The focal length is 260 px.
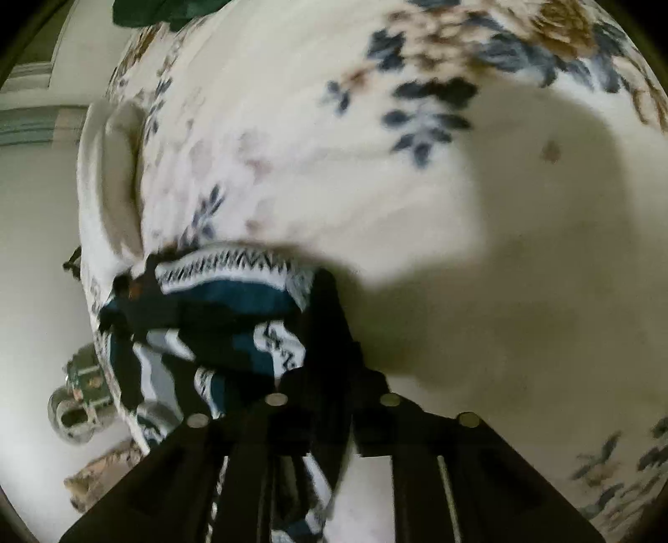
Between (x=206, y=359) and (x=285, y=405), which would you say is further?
(x=206, y=359)

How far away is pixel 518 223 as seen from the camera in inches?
2.88

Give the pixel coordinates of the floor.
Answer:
(28, 306)

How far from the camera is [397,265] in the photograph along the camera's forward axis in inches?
3.85

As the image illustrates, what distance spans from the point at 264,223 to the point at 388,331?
7.9 cm

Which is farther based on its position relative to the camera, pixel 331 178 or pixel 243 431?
pixel 331 178

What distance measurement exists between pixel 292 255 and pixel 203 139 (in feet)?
0.36

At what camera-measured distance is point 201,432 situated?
2.37 inches

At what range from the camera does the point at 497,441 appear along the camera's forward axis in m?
0.06

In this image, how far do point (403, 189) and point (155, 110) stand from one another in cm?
27.2

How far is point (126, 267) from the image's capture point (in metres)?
0.23

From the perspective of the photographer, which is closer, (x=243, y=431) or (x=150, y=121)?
(x=243, y=431)

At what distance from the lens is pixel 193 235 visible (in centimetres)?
15.6

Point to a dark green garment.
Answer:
(158,8)

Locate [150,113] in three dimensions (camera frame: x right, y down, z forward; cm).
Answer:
(-20.0, -18.5, 18.0)

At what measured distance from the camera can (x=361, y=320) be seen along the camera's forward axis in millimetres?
110

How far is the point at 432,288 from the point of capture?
93mm

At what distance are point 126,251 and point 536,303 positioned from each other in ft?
1.06

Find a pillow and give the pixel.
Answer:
[112,179]

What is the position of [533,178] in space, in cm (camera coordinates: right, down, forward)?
(7.0, -3.8, 6.7)
